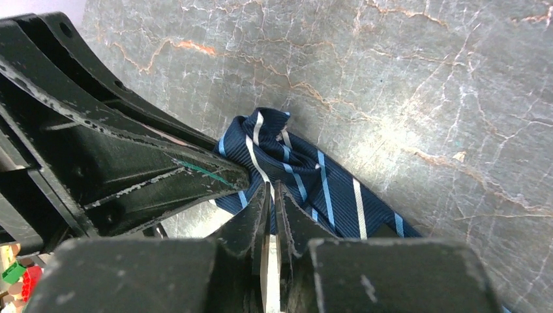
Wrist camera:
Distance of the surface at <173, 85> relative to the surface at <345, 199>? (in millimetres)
Around 189 mm, point to point.
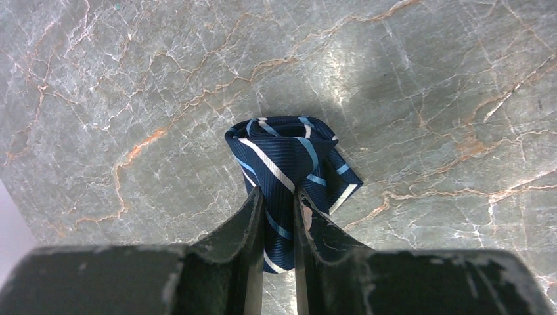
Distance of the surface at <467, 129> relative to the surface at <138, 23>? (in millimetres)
Around 194 mm, point to point.
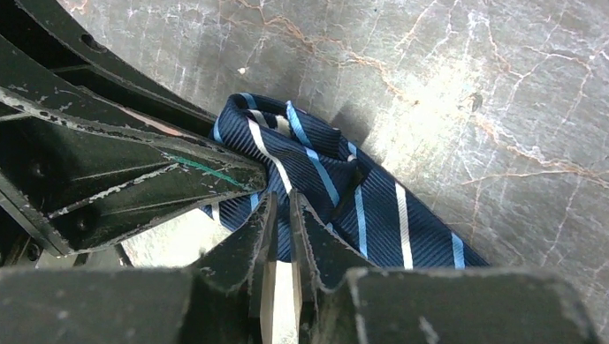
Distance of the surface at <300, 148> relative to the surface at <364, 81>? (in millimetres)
Around 38 mm, point to point.
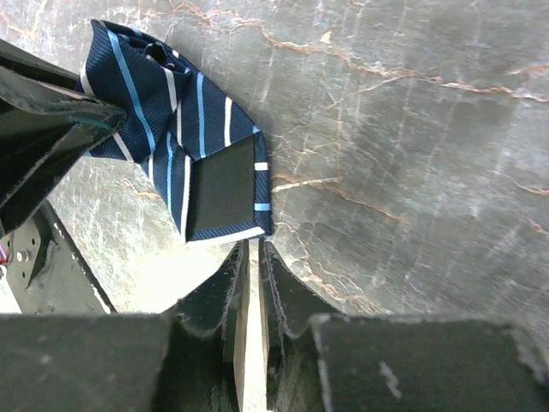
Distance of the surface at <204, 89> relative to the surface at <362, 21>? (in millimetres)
Around 79 mm, point to point.
